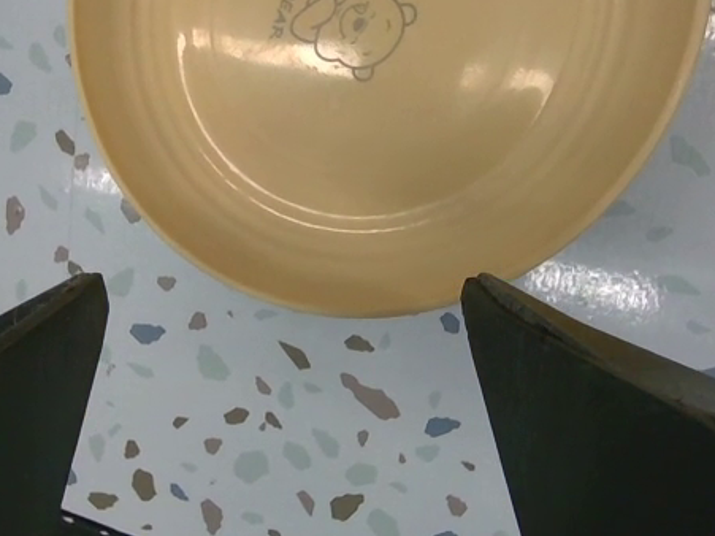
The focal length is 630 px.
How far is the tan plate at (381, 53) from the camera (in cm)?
19.7
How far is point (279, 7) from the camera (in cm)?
22.0
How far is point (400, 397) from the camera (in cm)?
28.2
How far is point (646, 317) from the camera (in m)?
0.244
